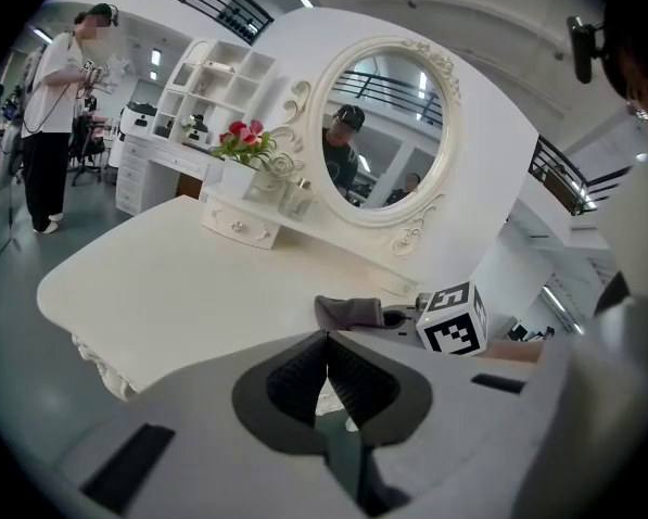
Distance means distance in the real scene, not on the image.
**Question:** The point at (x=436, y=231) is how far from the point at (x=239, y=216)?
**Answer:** About 28.5 in

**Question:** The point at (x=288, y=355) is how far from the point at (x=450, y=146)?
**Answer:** About 30.5 in

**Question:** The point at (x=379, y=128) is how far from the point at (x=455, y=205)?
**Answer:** About 118.7 in

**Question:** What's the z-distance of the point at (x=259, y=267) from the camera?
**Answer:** About 12.4 in

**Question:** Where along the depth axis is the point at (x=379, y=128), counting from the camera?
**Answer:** About 98.4 in

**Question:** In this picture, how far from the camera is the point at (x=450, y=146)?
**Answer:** About 17.4 in

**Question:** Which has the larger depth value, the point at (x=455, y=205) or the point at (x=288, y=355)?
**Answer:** The point at (x=455, y=205)

